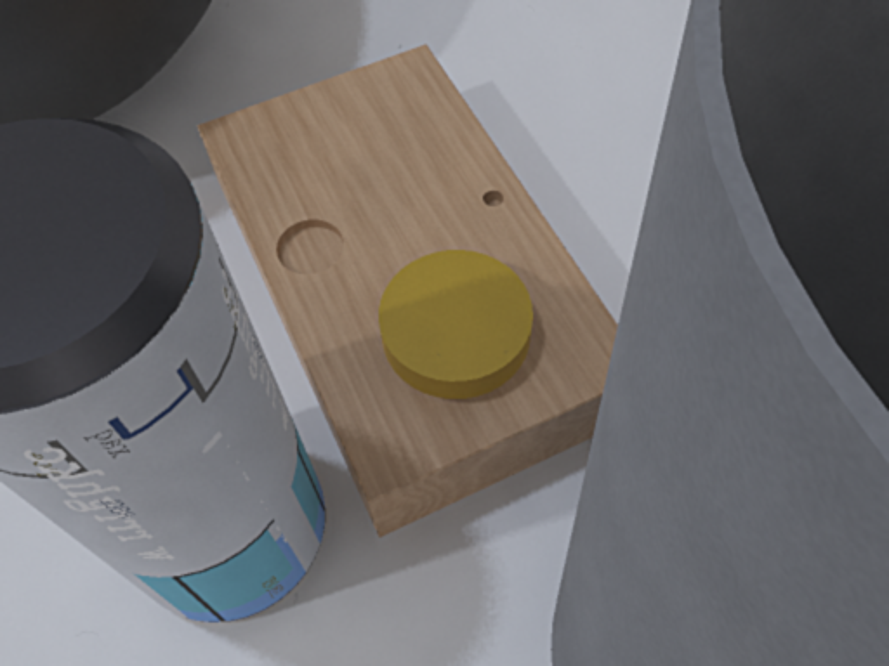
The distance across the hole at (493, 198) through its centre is 0.006 m.
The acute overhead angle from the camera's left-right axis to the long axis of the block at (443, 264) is 64°.
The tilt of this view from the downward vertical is 30°.
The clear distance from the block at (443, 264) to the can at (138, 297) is 0.009 m.
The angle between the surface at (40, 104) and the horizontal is 66°.
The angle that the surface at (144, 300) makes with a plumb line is 45°.
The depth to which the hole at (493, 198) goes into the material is 0.004 m.
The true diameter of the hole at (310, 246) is 0.020 m.
